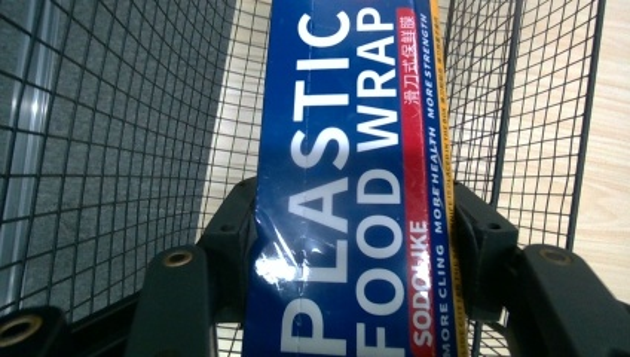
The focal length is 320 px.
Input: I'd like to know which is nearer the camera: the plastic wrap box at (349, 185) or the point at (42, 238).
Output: plastic wrap box at (349, 185)
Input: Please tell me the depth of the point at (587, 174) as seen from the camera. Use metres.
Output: 0.33
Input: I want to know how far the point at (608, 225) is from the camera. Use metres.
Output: 0.33
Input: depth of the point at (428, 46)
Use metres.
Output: 0.09
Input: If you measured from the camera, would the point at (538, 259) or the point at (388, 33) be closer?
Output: point at (538, 259)
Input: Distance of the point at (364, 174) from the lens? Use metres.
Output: 0.08
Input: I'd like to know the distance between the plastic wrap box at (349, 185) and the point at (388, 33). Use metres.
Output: 0.05
